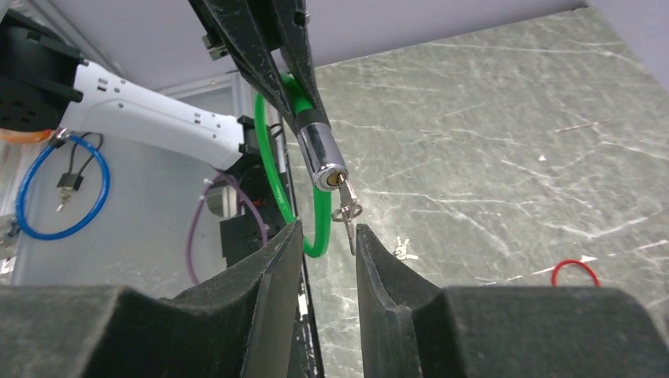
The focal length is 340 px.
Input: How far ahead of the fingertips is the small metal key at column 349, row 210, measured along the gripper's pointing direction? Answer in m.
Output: 0.027m.
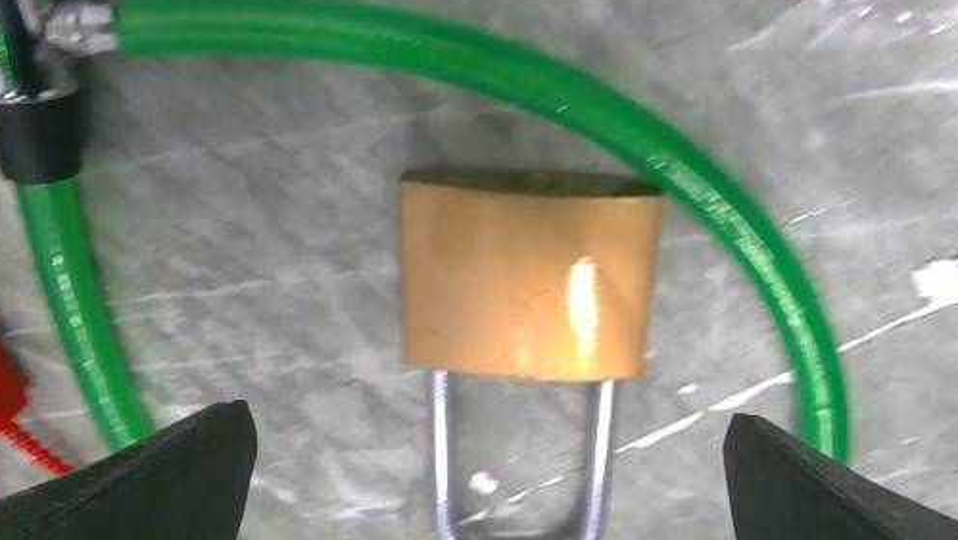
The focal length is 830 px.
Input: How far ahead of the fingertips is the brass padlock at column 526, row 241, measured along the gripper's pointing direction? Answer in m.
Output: 0.045m.
